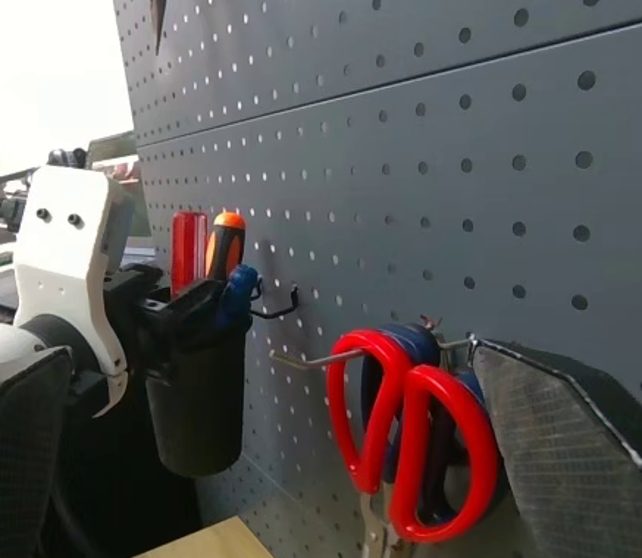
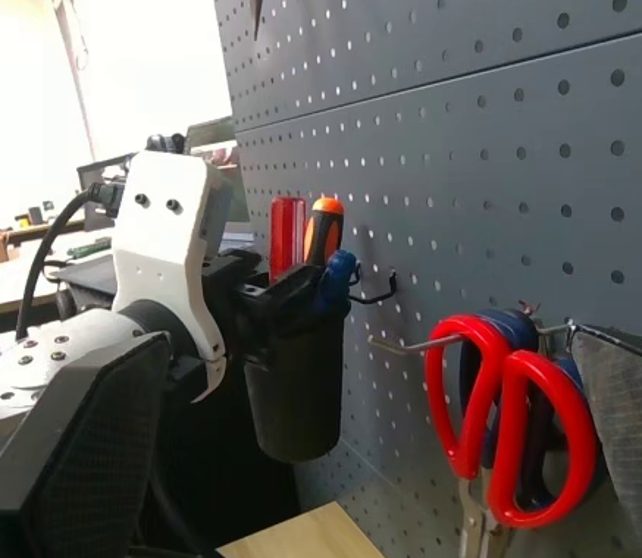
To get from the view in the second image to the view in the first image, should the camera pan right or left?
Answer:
Right
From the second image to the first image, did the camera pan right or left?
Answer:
Right
